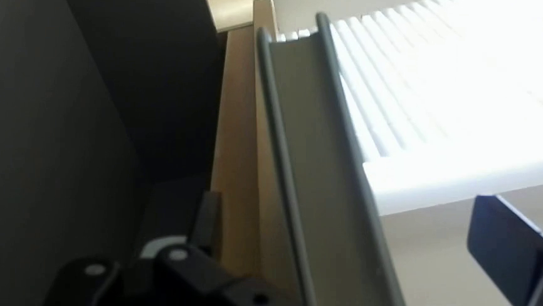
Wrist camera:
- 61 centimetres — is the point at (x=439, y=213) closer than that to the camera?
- nope
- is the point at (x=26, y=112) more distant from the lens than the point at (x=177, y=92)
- nope
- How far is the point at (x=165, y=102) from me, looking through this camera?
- 60.6 centimetres
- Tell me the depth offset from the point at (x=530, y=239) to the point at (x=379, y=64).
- 119.5 centimetres
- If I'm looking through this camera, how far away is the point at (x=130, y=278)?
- 11.0 centimetres
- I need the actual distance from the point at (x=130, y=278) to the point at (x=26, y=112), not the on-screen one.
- 36.2 centimetres
